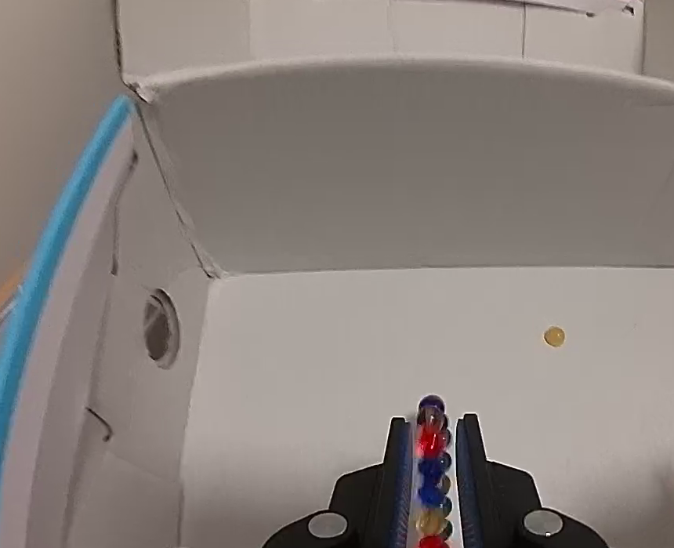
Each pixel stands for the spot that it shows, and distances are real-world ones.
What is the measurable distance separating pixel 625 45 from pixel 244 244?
0.366 m

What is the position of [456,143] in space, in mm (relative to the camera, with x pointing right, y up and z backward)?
(47, 54, -188)

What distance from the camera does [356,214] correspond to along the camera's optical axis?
0.725 feet

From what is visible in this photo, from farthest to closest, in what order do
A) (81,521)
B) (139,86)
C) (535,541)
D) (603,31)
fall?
1. (603,31)
2. (139,86)
3. (81,521)
4. (535,541)

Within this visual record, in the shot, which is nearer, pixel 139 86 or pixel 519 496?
pixel 519 496

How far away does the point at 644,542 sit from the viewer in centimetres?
15.0

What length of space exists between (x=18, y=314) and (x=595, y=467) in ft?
0.725

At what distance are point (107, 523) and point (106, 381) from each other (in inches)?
1.86

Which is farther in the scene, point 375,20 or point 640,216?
point 375,20

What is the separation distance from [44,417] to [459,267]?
0.204 metres

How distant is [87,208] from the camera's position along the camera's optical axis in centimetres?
14.0

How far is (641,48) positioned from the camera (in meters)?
0.338

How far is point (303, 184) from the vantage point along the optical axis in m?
0.208

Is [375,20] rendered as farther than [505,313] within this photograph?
Yes

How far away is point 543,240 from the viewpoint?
0.747ft

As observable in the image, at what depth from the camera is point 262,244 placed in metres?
0.240

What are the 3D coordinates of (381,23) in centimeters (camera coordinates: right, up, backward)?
(2.7, 20.5, -35.6)

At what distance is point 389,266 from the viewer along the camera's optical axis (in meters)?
0.250

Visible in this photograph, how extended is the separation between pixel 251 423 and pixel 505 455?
11.3 centimetres

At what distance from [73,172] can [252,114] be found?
7.3 cm

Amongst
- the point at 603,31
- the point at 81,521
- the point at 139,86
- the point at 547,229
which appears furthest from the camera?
the point at 603,31

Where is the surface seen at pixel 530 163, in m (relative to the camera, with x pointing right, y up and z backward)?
(0.081, 0.049, -0.192)

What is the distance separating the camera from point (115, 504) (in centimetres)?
14.0
